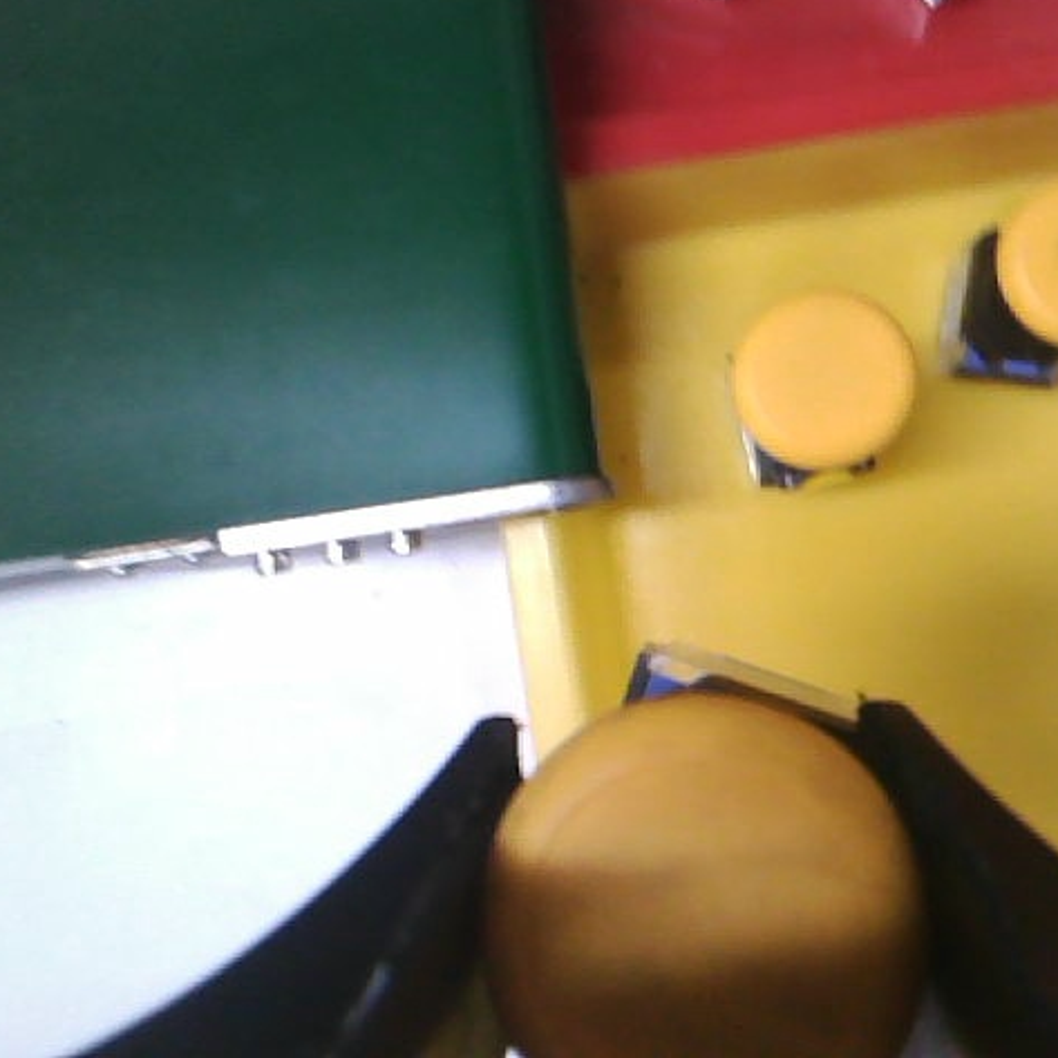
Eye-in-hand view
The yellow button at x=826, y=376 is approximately 3.7 cm in width.
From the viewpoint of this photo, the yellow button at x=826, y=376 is 22.3 cm away.
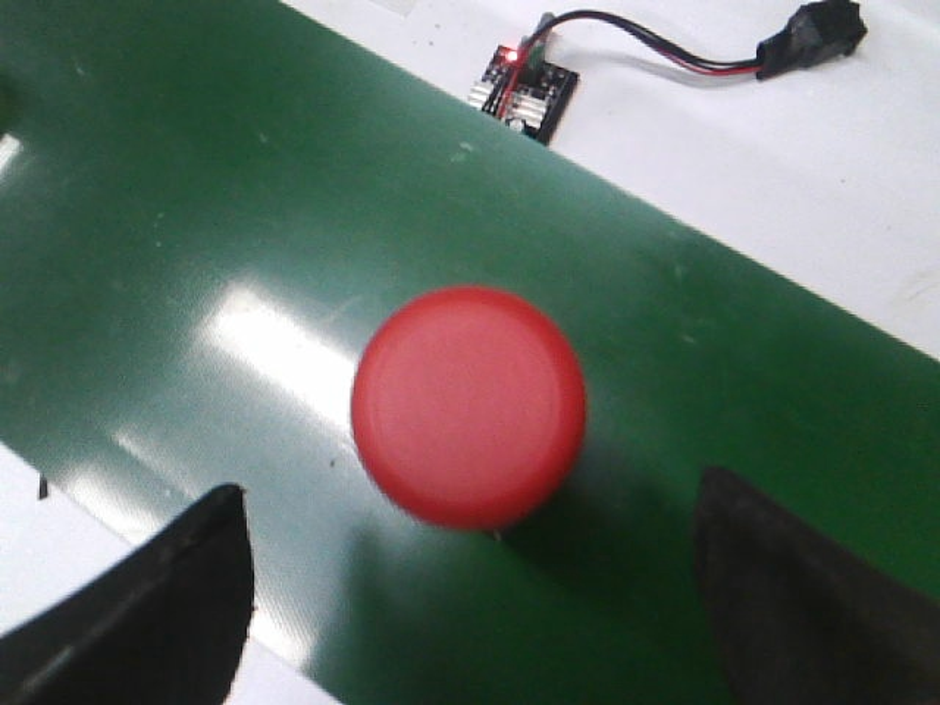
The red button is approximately 3.6 cm in width.
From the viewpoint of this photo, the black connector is 27.7 cm away.
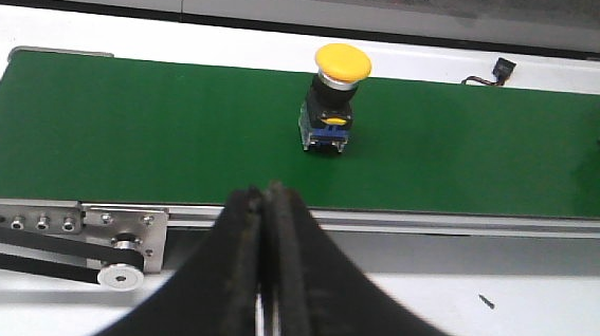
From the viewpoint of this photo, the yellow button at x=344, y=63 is 33.5 cm away.
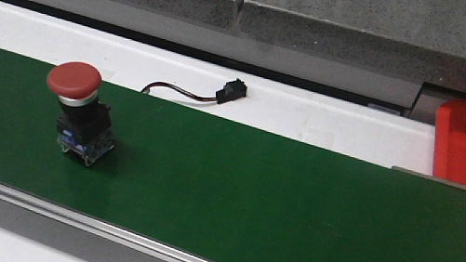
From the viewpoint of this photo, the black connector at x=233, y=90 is 54.5 cm away.
